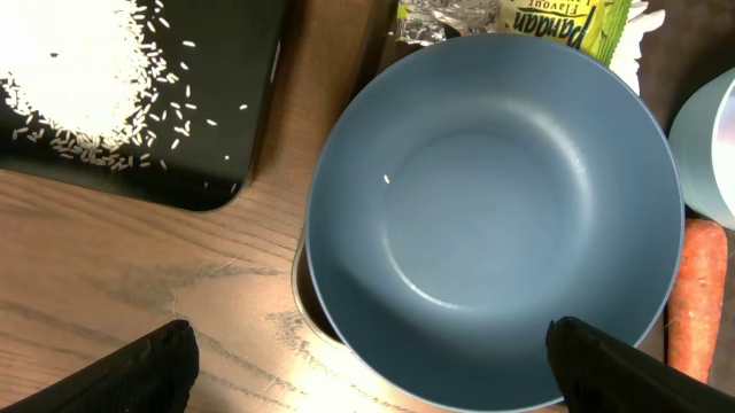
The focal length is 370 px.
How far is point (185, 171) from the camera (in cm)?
23.5
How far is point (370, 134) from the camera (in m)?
0.21
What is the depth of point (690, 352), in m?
0.23
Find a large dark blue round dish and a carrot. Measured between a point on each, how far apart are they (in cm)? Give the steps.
Large dark blue round dish: at (496, 213), depth: about 24.2 cm
Carrot: at (695, 302), depth: about 22.7 cm
Offset in the image plane: about 13.0 cm
Depth offset = 24.2 - 22.7 = 1.5 cm
Total distance = sqrt(offset in the image plane^2 + depth offset^2) = sqrt(13.0^2 + 1.5^2) = 13.1 cm
